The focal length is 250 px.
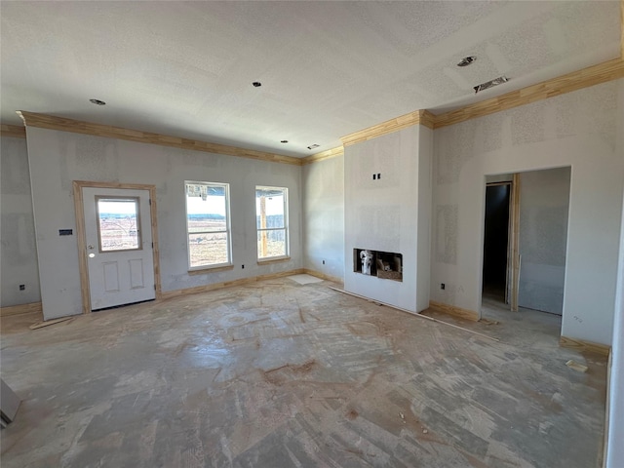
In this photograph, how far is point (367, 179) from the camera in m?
4.54

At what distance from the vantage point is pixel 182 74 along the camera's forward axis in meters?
2.67

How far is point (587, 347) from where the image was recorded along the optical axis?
2.82 m

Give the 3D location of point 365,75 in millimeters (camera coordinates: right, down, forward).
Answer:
(571, -1704, 2707)

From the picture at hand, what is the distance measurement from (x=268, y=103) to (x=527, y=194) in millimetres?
4208

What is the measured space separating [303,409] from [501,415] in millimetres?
1538

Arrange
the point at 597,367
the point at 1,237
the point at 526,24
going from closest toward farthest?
the point at 526,24
the point at 597,367
the point at 1,237

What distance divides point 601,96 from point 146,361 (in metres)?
5.65

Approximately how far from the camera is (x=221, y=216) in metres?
5.61

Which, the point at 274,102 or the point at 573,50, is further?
the point at 274,102

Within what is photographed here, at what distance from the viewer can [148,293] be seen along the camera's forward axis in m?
4.71

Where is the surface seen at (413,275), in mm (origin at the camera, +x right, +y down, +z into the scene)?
(1597, 650, 3945)

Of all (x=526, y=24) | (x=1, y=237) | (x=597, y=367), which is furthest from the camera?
(x=1, y=237)

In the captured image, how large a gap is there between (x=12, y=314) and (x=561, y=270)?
8731 millimetres

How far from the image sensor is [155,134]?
15.3 feet

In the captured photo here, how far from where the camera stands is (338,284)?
5754mm

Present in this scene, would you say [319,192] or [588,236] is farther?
[319,192]

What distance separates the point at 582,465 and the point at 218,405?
2521 mm

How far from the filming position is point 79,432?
1.87 meters

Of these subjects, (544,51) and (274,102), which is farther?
(274,102)

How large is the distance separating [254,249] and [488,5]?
5.37 m

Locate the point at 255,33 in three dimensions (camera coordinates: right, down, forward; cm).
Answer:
(-46, -165, 207)

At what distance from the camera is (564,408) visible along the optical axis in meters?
2.01
